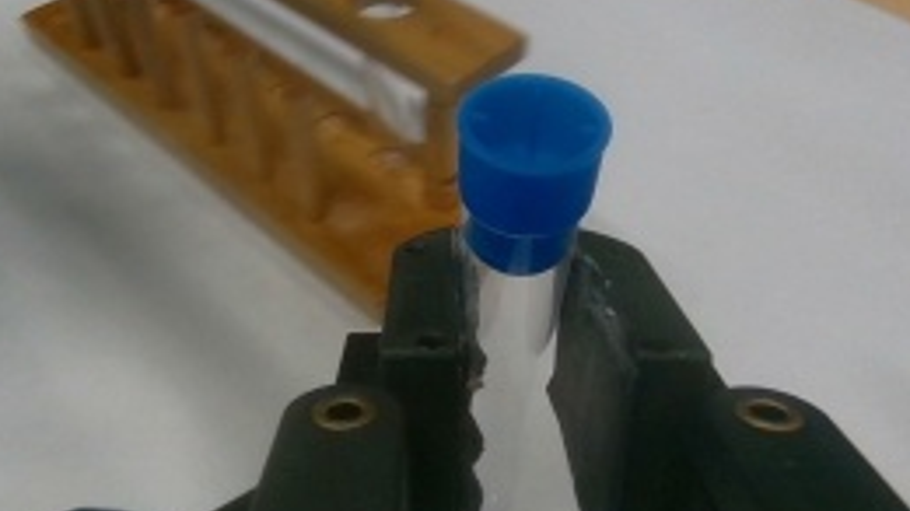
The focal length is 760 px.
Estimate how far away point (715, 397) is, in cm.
7.3
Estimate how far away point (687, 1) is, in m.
0.408
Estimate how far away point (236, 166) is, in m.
0.293
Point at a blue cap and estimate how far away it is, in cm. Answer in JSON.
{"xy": [533, 120], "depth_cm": 6.8}
